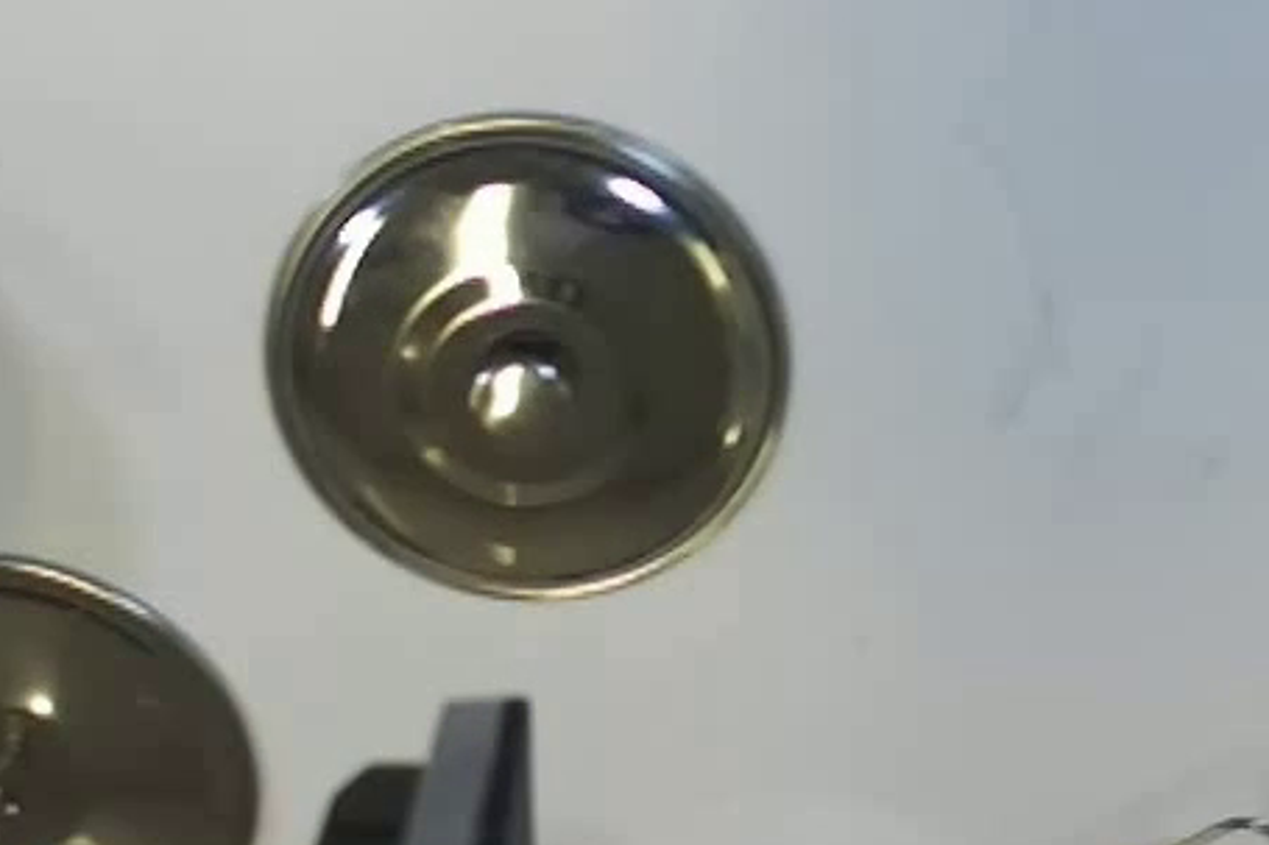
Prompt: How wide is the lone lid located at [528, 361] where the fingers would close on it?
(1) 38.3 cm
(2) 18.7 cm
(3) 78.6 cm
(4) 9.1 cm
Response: (4)

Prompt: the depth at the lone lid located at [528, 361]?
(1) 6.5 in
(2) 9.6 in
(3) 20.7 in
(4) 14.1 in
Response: (4)

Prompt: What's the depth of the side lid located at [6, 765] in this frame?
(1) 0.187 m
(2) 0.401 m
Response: (2)

